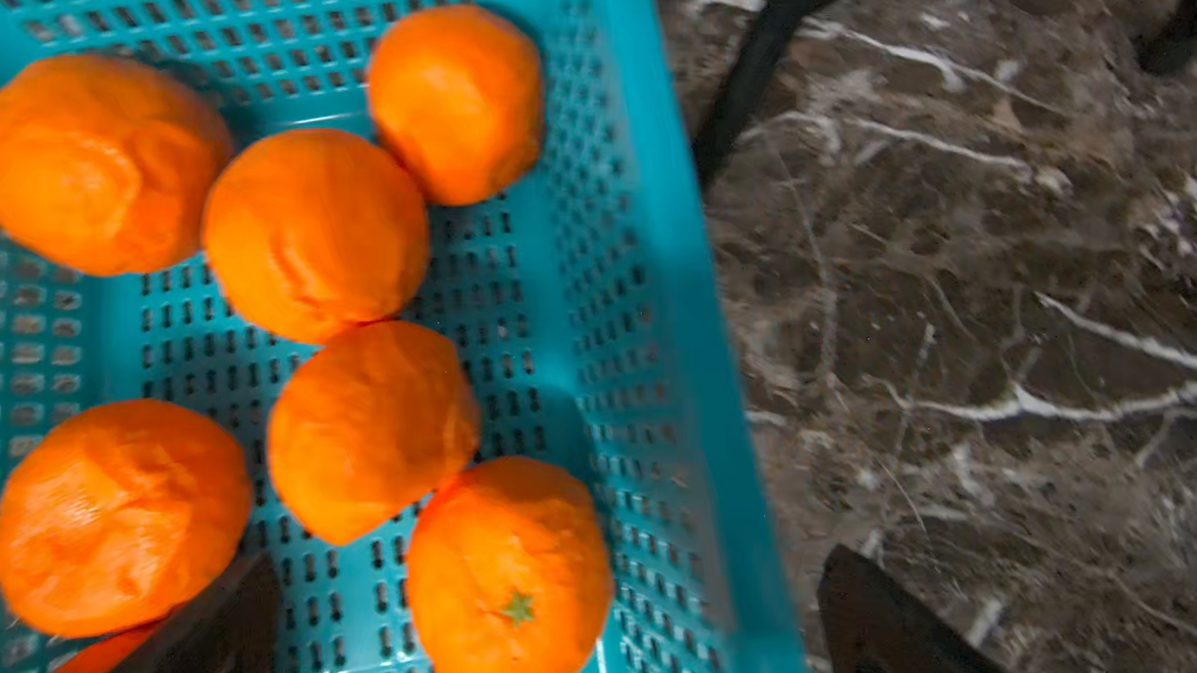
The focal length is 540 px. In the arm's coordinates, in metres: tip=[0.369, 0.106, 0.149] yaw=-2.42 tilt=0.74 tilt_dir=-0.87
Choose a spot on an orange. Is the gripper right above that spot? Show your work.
Orange: pixel (98, 149)
Spot straight below the gripper: (538, 519)
Error right in the image ≈ -0.149 m
Error up in the image ≈ 0.109 m
Image right, in the arm's axes = (cos(yaw), sin(yaw)) = (cos(-2.42), sin(-2.42)) = (-0.751, -0.661)
Image up, in the arm's axes = (-sin(yaw), cos(yaw)) = (0.661, -0.751)
Move = error right × image right + error up × image up = -0.149 × (-0.751, -0.661) + 0.109 × (0.661, -0.751) = (0.184, 0.017) m
New position = tip + move = (0.369, 0.106) + (0.184, 0.017) = (0.553, 0.123) m
Distance to move = √(0.184² + 0.017²) = 0.185 m
Lined up (within 0.02 m)? 0.185 ≥ 0.02, so no
